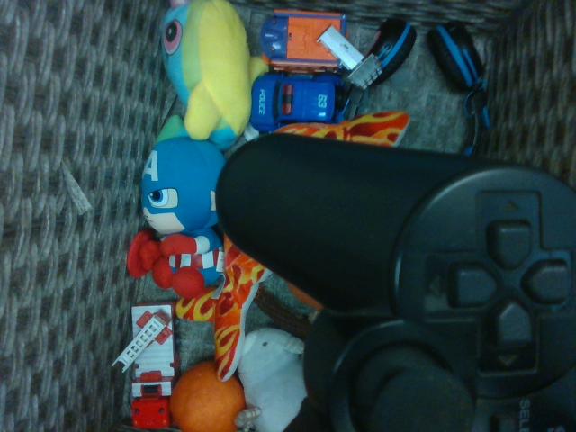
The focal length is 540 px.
20 cm — is the spot at pixel (145, 340) closer than that to the camera? Answer yes or no.
No
30 cm — is the spot at pixel (143, 319) closer than that to the camera? Answer yes or no.
No
